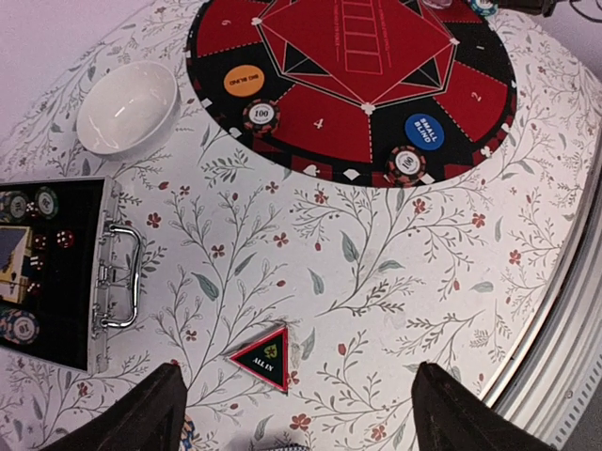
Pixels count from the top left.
Straight-line range from the fingertips to the blue disc @ (425, 132): 319 millimetres.
Before approaching the poker chip @ (261, 113), the arm must first move 40 millimetres left and 50 millimetres up.
The estimated depth of the poker chip @ (261, 113) from the camera is 324 millimetres.
In the camera picture, the jaws need to travel toward the white bowl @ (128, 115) by going up.
The distance from the camera to the white bowl is 314 millimetres.
